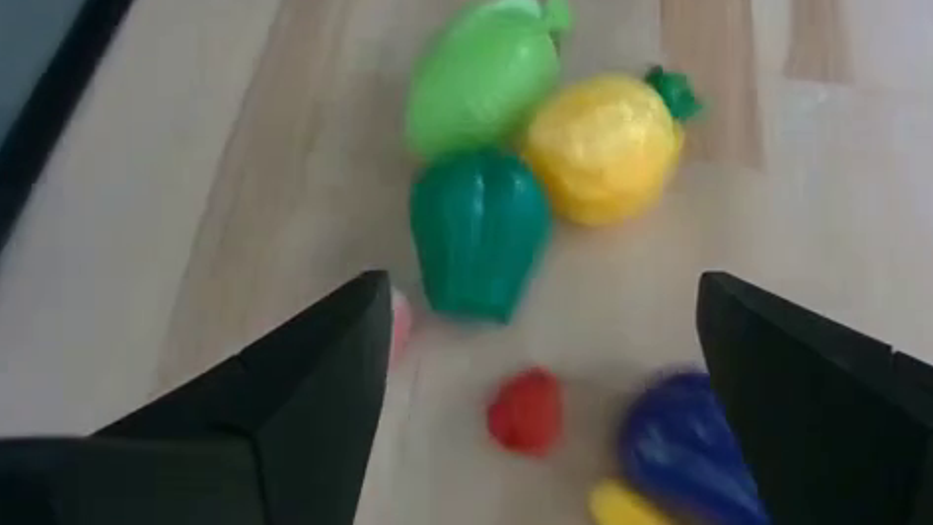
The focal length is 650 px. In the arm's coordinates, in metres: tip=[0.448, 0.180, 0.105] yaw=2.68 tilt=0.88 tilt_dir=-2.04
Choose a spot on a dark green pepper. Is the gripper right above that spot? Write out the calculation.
Dark green pepper: pixel (480, 218)
Where the gripper would land: (532, 406)
Gap right in the picture ≈ -0.016 m
Gap up in the picture ≈ 0.049 m
Picture right, in the arm's axes = (cos(yaw), sin(yaw)) = (cos(2.68), sin(2.68)) = (-0.895, 0.445)
Picture up, in the arm's axes = (-sin(yaw), cos(yaw)) = (-0.445, -0.895)
Move = gap right × picture right + gap up × picture up = -0.016 × (-0.895, 0.445) + 0.049 × (-0.445, -0.895) = (-0.007, -0.051) m
Target = tip + move = (0.448, 0.180) + (-0.007, -0.051) = (0.441, 0.129) m
Distance to move = √((-0.007)² + (-0.051)²) = 0.051 m
Lined up (within 0.02 m)? 0.051 ≥ 0.02, so no
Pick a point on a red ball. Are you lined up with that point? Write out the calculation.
Red ball: pixel (525, 411)
Where the gripper would land: (532, 406)
Gap right in the picture ≈ -0.002 m
Gap up in the picture ≈ -0.002 m
Picture right, in the arm's axes = (cos(yaw), sin(yaw)) = (cos(2.68), sin(2.68)) = (-0.895, 0.445)
Picture up, in the arm's axes = (-sin(yaw), cos(yaw)) = (-0.445, -0.895)
Move = gap right × picture right + gap up × picture up = -0.002 × (-0.895, 0.445) + (-0.002) × (-0.445, -0.895) = (0.003, 0.001) m
Target = tip + move = (0.448, 0.180) + (0.003, 0.001) = (0.451, 0.181) m
Distance to move = √(0.003² + 0.001²) = 0.003 m
Lined up (within 0.02 m)? 0.003 < 0.02, so yes
